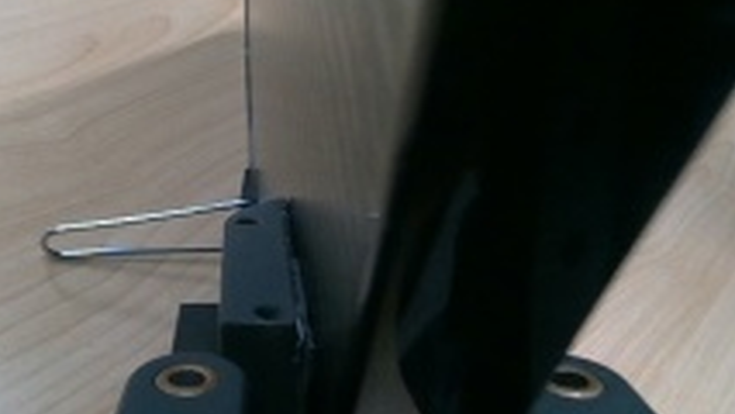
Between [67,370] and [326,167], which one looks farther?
[67,370]

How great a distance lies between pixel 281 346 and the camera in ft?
0.27

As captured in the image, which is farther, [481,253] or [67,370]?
[67,370]

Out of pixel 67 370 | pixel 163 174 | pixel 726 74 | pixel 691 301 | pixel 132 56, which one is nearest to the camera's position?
pixel 726 74

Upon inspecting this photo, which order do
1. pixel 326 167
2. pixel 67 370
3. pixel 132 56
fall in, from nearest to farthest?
pixel 326 167 → pixel 67 370 → pixel 132 56

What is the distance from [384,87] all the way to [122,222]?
8.93 inches

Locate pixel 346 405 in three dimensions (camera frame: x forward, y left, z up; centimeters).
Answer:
(6.8, 0.2, -1.8)

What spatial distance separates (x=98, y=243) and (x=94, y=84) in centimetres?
8.3

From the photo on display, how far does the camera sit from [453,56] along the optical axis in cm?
4.5

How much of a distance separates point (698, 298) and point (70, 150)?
29.4 cm

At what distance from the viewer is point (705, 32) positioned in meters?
0.04

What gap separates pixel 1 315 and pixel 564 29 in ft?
0.72

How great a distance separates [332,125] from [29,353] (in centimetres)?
17.9

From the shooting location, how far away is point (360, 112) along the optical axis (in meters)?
0.06

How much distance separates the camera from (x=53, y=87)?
0.29 meters

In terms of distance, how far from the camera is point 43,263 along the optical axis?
237 mm

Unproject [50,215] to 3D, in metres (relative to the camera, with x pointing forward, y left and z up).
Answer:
(0.251, 0.112, -0.003)

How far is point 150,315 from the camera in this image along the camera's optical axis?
0.24m

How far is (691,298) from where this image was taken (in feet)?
1.23

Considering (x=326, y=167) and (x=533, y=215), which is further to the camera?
(x=326, y=167)

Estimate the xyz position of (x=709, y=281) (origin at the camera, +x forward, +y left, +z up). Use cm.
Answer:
(39.1, -16.4, -3.7)

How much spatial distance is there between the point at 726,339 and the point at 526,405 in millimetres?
339

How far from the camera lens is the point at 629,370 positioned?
32.4 centimetres
